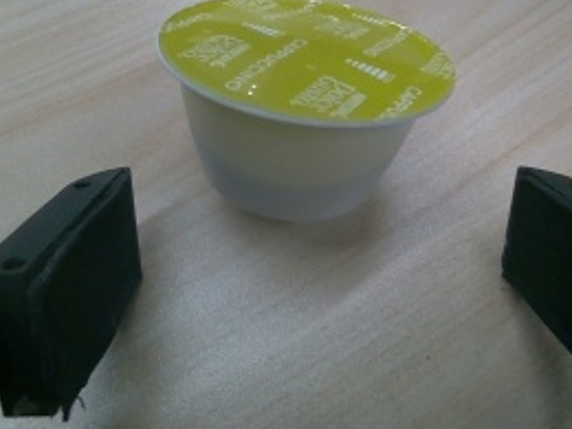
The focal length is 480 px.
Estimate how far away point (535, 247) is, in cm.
8.1
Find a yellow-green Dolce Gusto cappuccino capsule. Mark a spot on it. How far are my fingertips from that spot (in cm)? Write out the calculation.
Where the fingertips would meet: at (315, 196), depth ~ 11.4 cm
Yellow-green Dolce Gusto cappuccino capsule: at (311, 80), depth ~ 7.9 cm
Ahead = object depth - fingertip depth = 7.9 - 11.4 = -3.5 cm
Right of the fingertips ~ -0.4 cm
Down from the fingertips ~ -2.2 cm
Total distance = sqrt(ahead**2 + right**2 + down**2) = sqrt((-3.5)**2 + (-0.4)**2 + (-2.2)**2) = 4.2 cm
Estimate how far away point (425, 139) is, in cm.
11.9
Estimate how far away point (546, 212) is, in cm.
7.9
